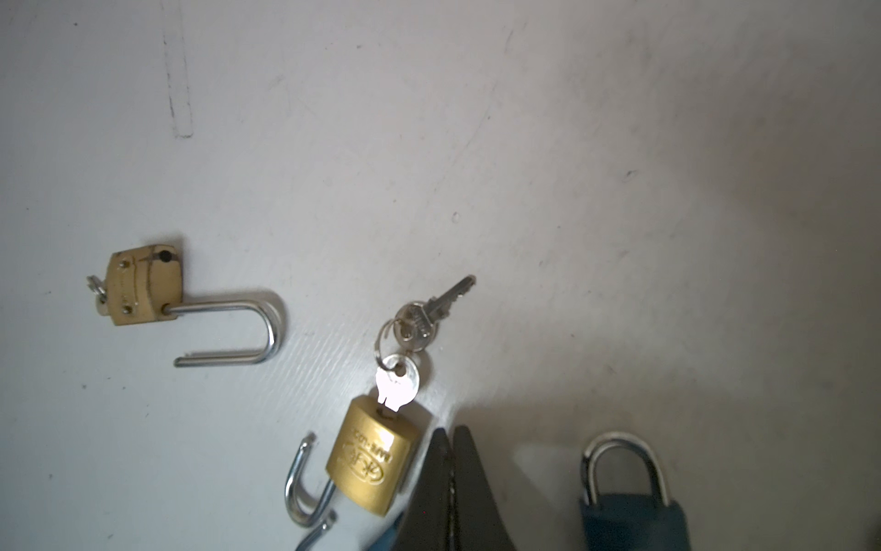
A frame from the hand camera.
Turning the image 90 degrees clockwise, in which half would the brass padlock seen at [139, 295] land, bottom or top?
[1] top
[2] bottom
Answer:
1
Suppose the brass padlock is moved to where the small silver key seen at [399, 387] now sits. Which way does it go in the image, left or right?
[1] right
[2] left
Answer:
1
